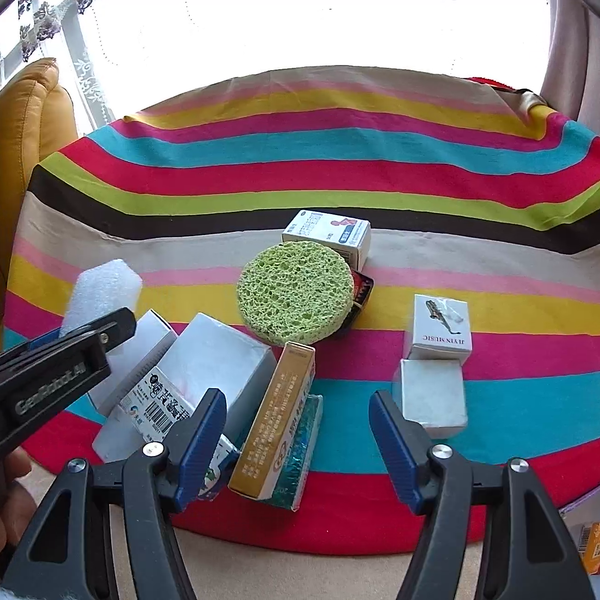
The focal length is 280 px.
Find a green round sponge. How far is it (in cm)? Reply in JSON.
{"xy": [296, 293], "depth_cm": 18.0}
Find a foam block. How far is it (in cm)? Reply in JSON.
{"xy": [100, 288], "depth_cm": 14.5}
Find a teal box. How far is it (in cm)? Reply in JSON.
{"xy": [303, 454], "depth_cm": 14.1}
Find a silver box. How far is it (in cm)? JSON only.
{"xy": [432, 396], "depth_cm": 14.2}
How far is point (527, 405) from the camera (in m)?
0.15
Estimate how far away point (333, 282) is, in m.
0.18
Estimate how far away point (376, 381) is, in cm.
18.7
